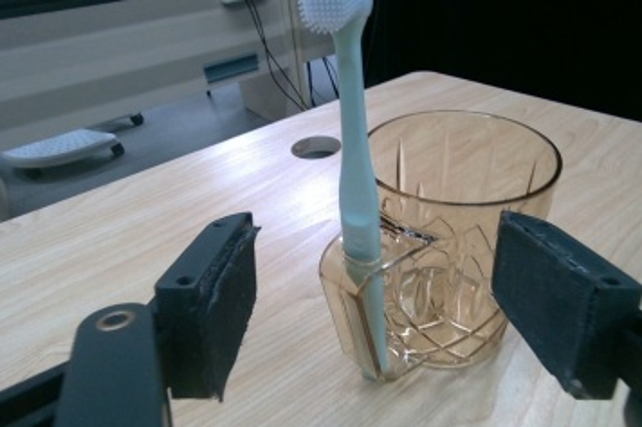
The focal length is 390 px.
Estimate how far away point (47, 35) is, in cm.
107.0
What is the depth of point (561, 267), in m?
0.075
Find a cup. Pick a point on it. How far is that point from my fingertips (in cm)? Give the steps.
Where the fingertips would meet: pixel (367, 242), depth ~ 11.4 cm
Cup: pixel (467, 166), depth ~ 19.3 cm
Forward = object depth - fingertip depth = 19.3 - 11.4 = 7.9 cm
Right of the fingertips ~ 5.6 cm
Down from the fingertips ~ -3.2 cm
Straight-line distance = sqrt(forward**2 + right**2 + down**2) = sqrt(7.9**2 + 5.6**2 + (-3.2)**2) = 10.2 cm
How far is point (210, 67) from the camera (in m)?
1.378
